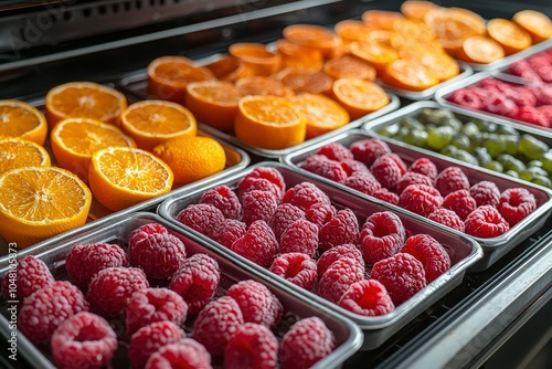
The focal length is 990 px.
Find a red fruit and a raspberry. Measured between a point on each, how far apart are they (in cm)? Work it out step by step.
Red fruit: at (197, 281), depth ≈ 37.9 cm
Raspberry: at (49, 309), depth ≈ 35.9 cm
Gap in the image plane ≈ 5.3 cm
Depth gap = 37.9 − 35.9 = 2.0 cm
Total distance = √(gap in the image plane² + depth gap²) = √(5.3² + 2.0²) = 5.7 cm
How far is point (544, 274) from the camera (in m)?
0.43
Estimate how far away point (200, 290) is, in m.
0.38
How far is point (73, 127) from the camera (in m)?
0.50
